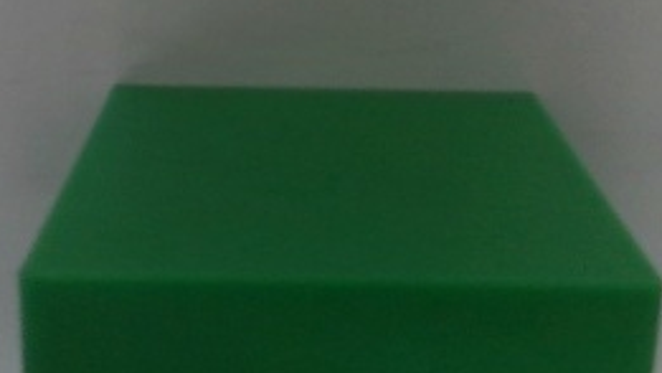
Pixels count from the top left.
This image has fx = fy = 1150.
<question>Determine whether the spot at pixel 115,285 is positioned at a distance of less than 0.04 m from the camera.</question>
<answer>nope</answer>
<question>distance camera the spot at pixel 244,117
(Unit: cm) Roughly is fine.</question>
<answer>It's about 13 cm away.</answer>
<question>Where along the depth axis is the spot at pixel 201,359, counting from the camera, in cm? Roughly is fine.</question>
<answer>Depth: 9 cm.</answer>
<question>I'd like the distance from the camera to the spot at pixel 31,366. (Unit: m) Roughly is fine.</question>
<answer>That's 0.09 m.</answer>
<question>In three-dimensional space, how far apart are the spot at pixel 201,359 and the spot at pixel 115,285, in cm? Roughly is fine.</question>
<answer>Approximately 1 cm.</answer>
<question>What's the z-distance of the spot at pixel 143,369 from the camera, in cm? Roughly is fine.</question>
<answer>That's 9 cm.</answer>
